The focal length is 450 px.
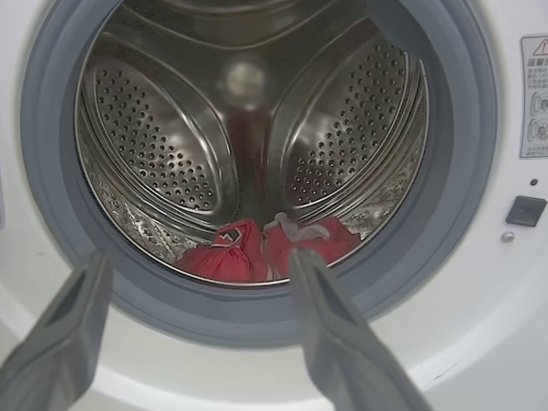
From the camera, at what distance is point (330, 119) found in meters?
0.73

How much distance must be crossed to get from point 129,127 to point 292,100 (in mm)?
255

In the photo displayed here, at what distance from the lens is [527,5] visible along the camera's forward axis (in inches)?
11.86

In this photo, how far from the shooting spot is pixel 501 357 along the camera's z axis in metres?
0.39

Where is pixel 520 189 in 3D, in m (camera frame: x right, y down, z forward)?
(0.177, -0.011, 0.354)

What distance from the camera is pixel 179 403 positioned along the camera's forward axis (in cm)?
42.2

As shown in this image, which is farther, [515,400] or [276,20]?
[276,20]

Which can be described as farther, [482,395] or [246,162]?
[246,162]

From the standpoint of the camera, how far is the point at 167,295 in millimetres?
401

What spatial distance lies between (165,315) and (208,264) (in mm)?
149

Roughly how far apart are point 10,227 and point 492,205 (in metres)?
0.38

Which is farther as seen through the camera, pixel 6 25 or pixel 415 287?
pixel 415 287

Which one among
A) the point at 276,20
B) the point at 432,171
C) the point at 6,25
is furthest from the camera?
the point at 276,20

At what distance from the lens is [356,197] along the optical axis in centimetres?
75.5

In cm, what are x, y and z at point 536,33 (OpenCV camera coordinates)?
(16.1, -10.6, 30.9)

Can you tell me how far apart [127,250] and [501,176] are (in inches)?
12.71

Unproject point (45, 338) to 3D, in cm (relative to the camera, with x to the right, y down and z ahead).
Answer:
(-4.2, 2.4, 7.7)

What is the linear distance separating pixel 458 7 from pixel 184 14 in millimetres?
433

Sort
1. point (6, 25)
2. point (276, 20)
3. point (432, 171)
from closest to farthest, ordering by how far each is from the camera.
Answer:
point (6, 25), point (432, 171), point (276, 20)

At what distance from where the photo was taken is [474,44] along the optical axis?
12.14 inches

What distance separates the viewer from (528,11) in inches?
11.93

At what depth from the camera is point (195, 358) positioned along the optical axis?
1.353 feet

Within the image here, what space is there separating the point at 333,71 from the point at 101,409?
547mm
